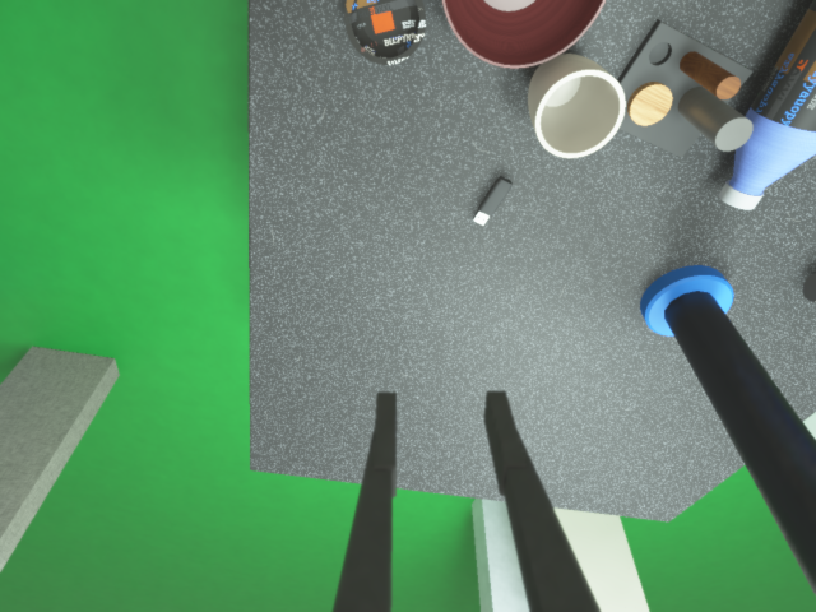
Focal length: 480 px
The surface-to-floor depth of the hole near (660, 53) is 0.7 cm.
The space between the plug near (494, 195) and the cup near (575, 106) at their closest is 6.5 cm.
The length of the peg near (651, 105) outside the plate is 0.8 cm.
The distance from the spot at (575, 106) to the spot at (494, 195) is 10.0 cm.
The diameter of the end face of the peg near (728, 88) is 1.5 cm.
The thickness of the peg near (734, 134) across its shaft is 2.4 cm.
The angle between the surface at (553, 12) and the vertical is 31°.
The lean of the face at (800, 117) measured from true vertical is 62°.
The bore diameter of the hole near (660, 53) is 1.6 cm.
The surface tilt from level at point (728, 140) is 0°.
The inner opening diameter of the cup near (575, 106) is 5.3 cm.
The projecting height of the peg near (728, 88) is 6.2 cm.
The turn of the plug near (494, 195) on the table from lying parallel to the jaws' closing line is 64°.
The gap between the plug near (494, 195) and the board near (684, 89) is 8.5 cm.
